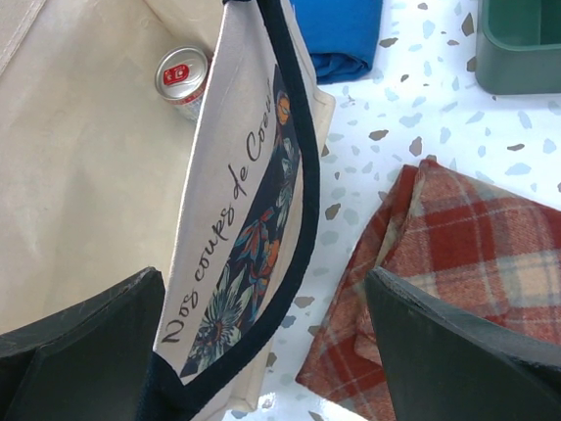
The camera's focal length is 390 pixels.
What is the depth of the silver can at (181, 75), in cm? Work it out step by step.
True span ~ 5.3 cm
Edge pixels: (174, 106), (189, 46)
Span in pixels = sqrt((189 - 174)**2 + (106 - 46)**2) = 62 px
Distance from the camera = focal length * true span / span in pixels = 390 * 5.3 / 62 = 33.3 cm
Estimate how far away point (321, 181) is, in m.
0.408
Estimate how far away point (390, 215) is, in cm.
35.5
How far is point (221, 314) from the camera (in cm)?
22.4
